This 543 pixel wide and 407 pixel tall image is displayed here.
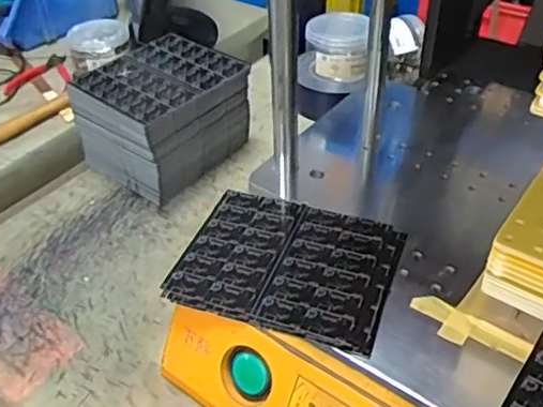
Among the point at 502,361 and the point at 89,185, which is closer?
the point at 502,361

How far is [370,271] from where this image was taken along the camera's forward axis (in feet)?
1.698

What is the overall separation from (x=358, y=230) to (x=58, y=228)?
33.9cm

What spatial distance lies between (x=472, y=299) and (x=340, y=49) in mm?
433

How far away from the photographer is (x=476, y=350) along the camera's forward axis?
46.3 cm

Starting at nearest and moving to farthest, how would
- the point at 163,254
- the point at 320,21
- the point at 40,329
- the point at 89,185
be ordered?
the point at 40,329 → the point at 163,254 → the point at 89,185 → the point at 320,21

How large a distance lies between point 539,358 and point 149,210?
0.444 metres

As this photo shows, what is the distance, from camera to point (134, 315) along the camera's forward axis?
1.931ft

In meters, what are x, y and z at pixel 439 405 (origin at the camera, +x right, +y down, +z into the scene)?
(0.117, 0.140, 0.432)

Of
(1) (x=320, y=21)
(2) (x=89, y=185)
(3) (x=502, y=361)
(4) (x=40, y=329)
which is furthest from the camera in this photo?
(1) (x=320, y=21)

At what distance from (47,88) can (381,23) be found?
1.581 feet

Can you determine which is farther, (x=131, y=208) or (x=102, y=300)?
(x=131, y=208)

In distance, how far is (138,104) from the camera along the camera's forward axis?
647 millimetres

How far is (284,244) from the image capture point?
54.1 centimetres

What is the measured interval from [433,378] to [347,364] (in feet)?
0.201

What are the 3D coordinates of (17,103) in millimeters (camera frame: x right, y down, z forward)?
(-357, -141, 852)

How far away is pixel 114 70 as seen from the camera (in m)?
0.692

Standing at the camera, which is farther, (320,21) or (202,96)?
(320,21)

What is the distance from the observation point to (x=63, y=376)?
1.764 ft

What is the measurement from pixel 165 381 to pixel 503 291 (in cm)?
28.9

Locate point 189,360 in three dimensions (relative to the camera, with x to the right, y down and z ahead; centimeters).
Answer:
(-6.9, 13.0, 50.9)

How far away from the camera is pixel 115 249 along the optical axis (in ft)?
2.151

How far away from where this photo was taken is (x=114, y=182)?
2.408ft
